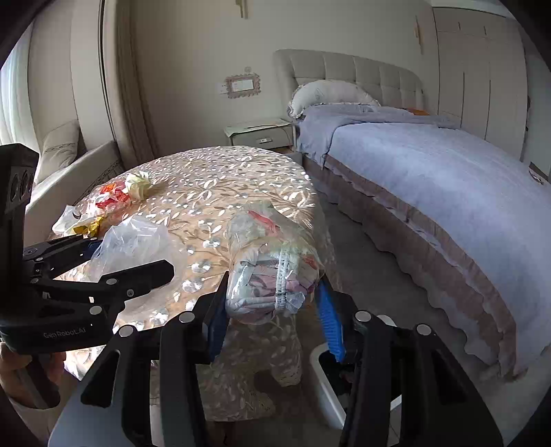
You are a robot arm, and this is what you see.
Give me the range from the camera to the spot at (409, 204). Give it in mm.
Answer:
679
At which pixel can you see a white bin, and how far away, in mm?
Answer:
(327, 389), 295 mm
